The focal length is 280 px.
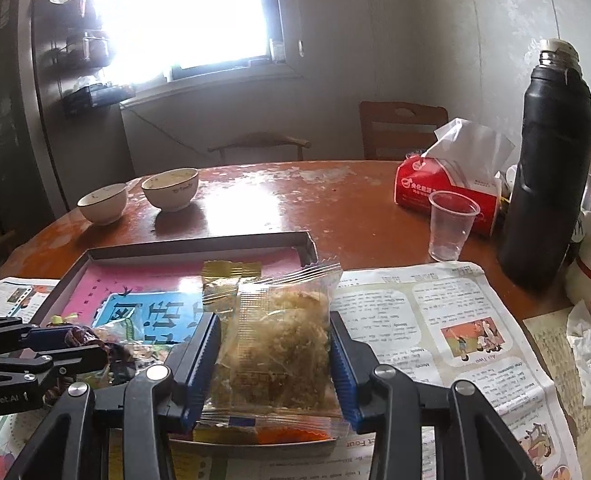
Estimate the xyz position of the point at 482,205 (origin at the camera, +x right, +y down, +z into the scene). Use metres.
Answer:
(0.275, -0.052, 0.338)

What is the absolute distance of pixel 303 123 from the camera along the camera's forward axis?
1229 millimetres

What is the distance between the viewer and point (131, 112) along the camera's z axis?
3.697 ft

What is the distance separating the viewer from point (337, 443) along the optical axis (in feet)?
0.494

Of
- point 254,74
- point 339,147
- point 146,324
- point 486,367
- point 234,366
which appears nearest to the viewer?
point 234,366

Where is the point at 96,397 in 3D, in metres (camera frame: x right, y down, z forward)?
(-0.061, 0.049, 0.060)

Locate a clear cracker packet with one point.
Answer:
(280, 338)

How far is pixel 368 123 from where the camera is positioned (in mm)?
1052

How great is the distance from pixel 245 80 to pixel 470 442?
53.85 inches

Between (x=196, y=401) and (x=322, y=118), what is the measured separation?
4.323ft

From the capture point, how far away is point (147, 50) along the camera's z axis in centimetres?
104.5

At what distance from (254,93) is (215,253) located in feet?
3.602

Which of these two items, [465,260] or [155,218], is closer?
[465,260]

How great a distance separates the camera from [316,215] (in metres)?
0.442

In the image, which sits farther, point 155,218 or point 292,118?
point 292,118

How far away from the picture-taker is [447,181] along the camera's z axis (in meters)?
0.377

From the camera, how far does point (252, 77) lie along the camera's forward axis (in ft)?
3.678

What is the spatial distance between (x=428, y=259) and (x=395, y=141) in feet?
2.958
